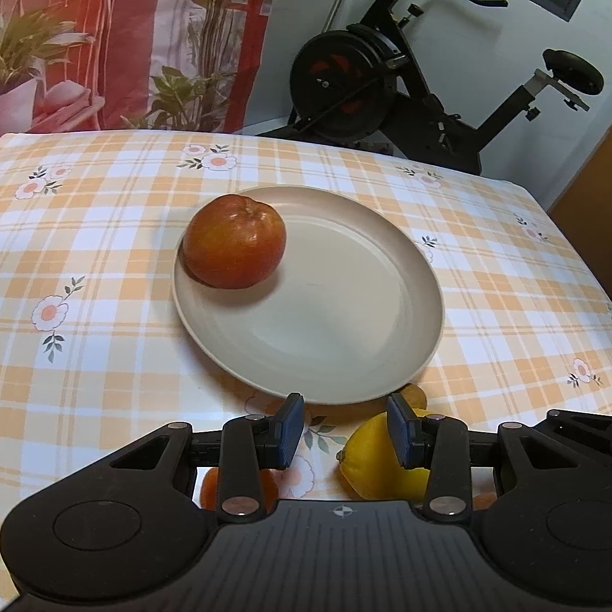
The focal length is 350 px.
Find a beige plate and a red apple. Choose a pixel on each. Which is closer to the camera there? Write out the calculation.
Beige plate: pixel (351, 311), depth: about 25.9 cm
Red apple: pixel (235, 240), depth: about 20.1 cm
Comparison: 20.1 < 25.9
Closer to the camera: red apple
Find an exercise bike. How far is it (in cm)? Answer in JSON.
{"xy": [398, 94], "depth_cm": 106.3}
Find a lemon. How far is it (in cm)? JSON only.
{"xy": [380, 462], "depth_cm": 15.1}
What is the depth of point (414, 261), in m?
0.29
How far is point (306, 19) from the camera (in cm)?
105.9
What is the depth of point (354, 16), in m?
1.11
